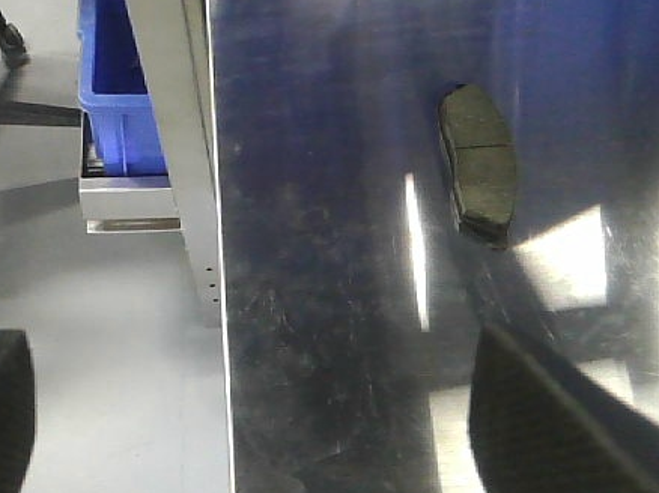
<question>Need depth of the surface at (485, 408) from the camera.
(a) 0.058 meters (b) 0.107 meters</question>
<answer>(b) 0.107 meters</answer>
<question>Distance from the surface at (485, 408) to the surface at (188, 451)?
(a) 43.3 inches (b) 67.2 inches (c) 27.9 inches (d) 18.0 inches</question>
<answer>(a) 43.3 inches</answer>
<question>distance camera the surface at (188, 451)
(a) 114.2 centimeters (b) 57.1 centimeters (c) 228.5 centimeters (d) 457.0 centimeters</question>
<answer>(a) 114.2 centimeters</answer>
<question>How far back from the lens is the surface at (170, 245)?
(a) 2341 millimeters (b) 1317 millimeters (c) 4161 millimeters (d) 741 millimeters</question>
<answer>(b) 1317 millimeters</answer>
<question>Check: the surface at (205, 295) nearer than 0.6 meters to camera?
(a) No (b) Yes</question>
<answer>(a) No</answer>
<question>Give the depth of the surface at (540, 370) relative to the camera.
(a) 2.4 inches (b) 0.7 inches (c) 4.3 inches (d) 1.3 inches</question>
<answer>(c) 4.3 inches</answer>
